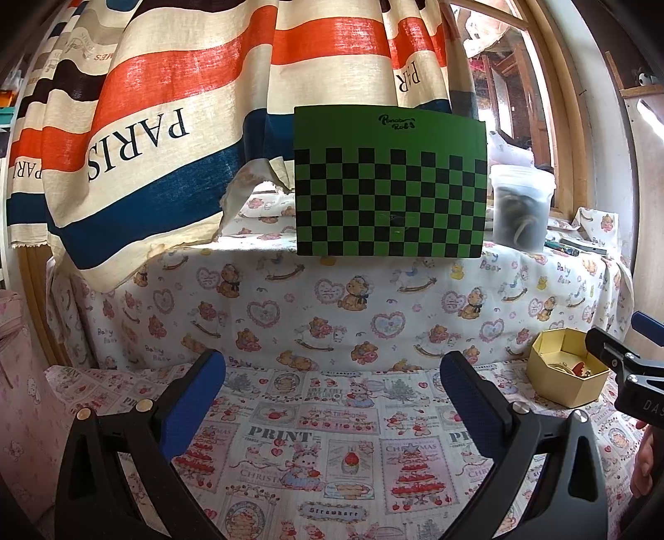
What's the camera's distance to pixel <205, 375> (metres)?

Around 0.086 metres.

What's the camera's distance to pixel <356, 116> (metres)?

Around 0.179 metres.

What's the camera's distance to pixel <497, 246> (metres)?

Around 0.249 metres.

What's the camera's distance to pixel <214, 472> (metres)?

Around 0.140 metres.

What's the camera's distance to pixel <439, 169> (metres)?

Around 0.190 metres.

